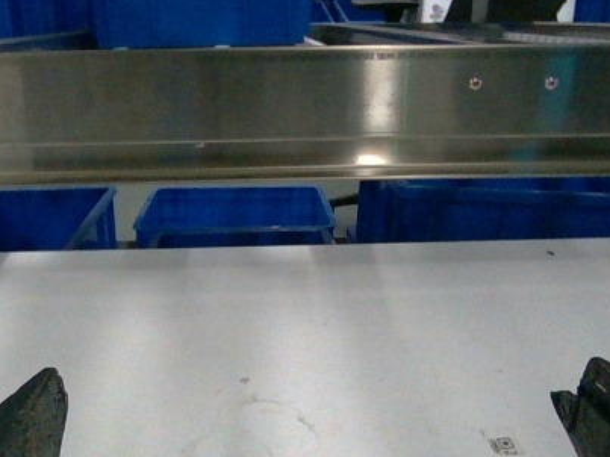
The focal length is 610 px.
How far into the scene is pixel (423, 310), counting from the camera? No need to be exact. 19 inches
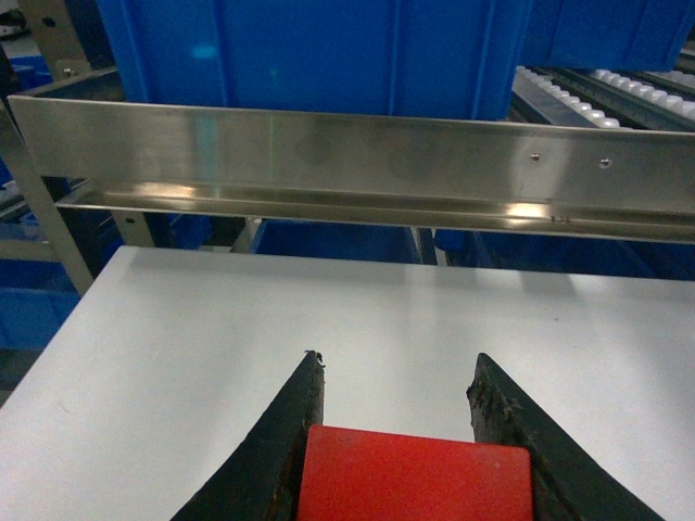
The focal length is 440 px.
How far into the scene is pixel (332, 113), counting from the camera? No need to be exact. 14 inches
